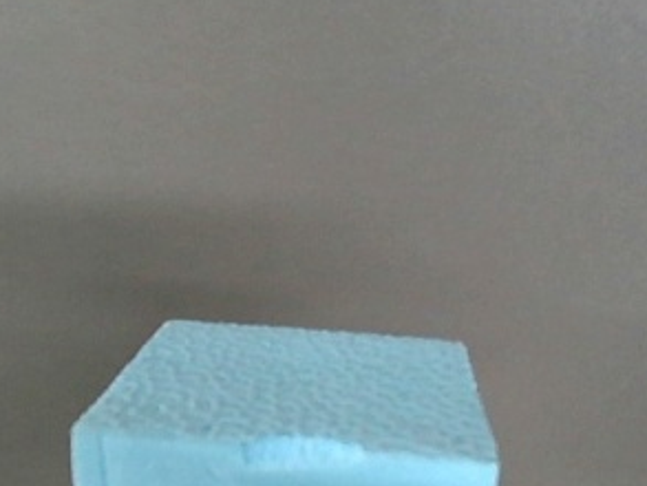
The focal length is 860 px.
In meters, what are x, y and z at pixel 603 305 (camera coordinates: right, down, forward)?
(0.115, 0.026, 0.350)

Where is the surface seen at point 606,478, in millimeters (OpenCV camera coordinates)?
(124, 103, 366)

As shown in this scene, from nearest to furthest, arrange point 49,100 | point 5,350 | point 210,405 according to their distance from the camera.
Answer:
point 210,405, point 49,100, point 5,350

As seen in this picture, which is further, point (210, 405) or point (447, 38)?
point (447, 38)

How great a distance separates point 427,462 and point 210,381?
0.133 ft

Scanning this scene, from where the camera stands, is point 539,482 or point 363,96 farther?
point 539,482

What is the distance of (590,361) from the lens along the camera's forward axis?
35.6cm

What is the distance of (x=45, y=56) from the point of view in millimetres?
348

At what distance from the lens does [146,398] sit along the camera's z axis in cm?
12.6

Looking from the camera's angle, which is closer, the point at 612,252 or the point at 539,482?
the point at 612,252

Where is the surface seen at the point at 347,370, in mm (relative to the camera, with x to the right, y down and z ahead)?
(4, 22, 145)

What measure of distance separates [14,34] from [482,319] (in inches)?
8.69

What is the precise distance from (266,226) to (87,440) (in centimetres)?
24.5

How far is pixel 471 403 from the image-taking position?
13.4 cm

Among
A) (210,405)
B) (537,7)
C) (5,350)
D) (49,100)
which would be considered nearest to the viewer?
(210,405)

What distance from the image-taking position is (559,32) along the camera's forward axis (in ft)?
1.08

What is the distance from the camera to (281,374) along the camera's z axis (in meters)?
0.14

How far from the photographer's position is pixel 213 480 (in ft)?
0.37

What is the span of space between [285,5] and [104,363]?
17.0cm

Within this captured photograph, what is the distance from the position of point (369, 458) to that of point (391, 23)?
250mm

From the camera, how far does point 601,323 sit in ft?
1.15

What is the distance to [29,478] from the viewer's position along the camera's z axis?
1.284 feet

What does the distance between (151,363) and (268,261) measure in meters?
0.22
